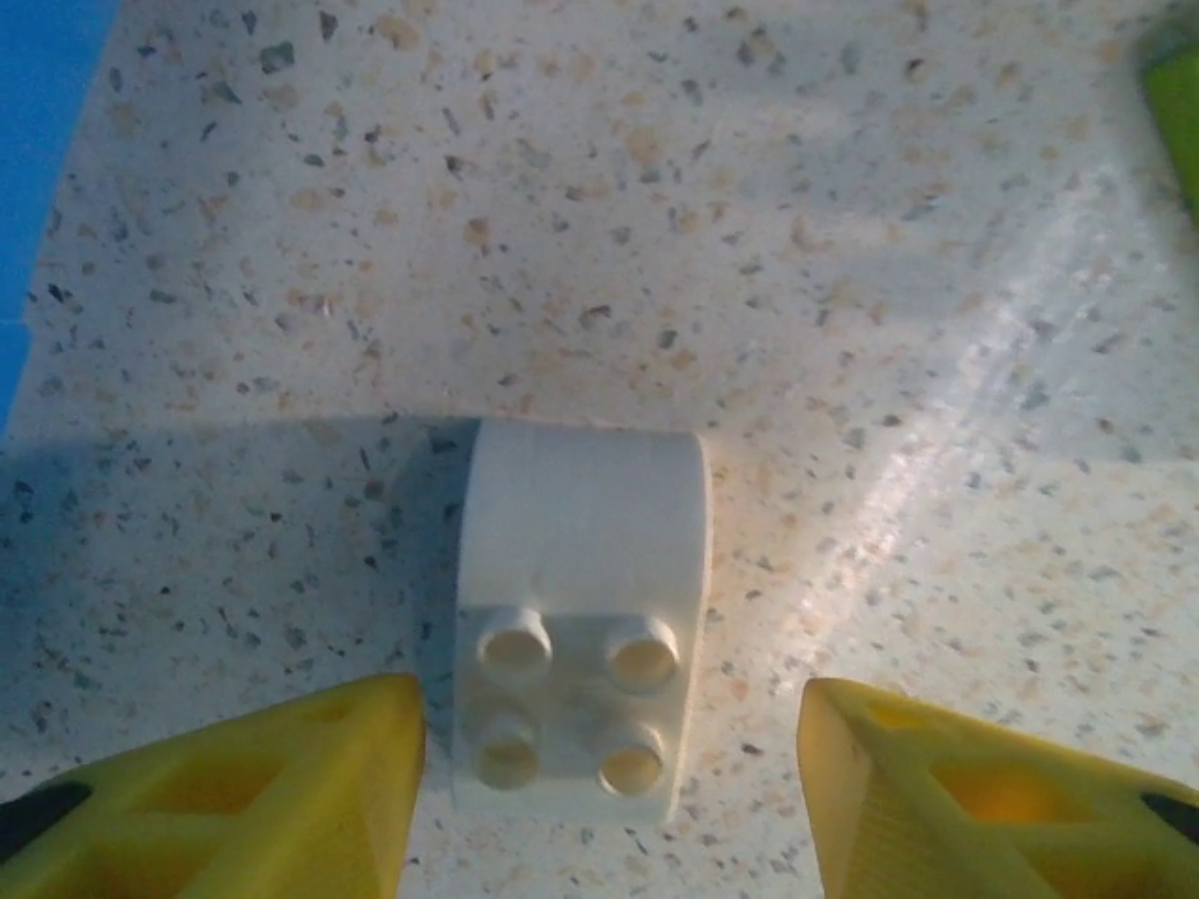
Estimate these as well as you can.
**width check, the white lego vs 1.4 cm: is it wider**
Yep

**How long is the white lego from one end to the other?**
5.5 cm

